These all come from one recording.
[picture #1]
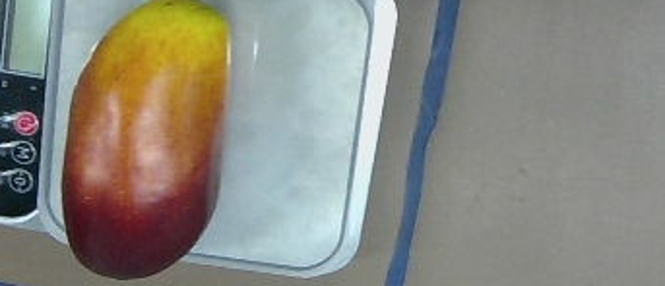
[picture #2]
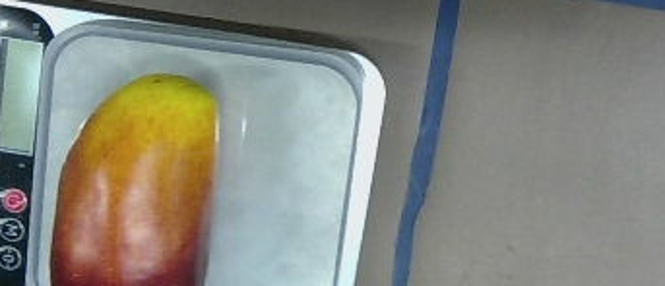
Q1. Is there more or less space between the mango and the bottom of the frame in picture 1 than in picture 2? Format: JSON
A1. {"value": "more"}

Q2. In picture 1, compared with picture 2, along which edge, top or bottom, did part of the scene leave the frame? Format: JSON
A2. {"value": "top"}

